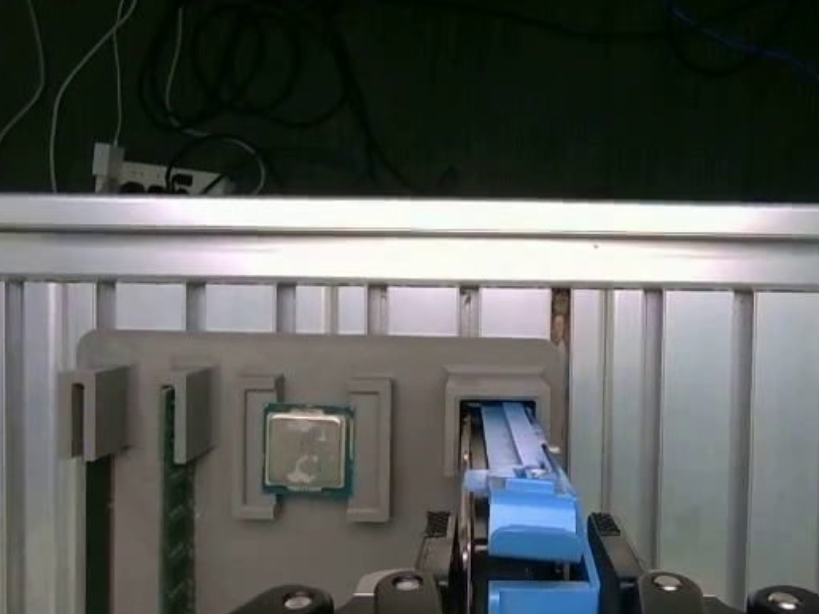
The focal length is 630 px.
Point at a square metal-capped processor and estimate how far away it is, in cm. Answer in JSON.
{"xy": [307, 438], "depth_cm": 25.2}
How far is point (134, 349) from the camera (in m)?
0.264
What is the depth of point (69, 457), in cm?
24.3
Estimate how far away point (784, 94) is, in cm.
109.3
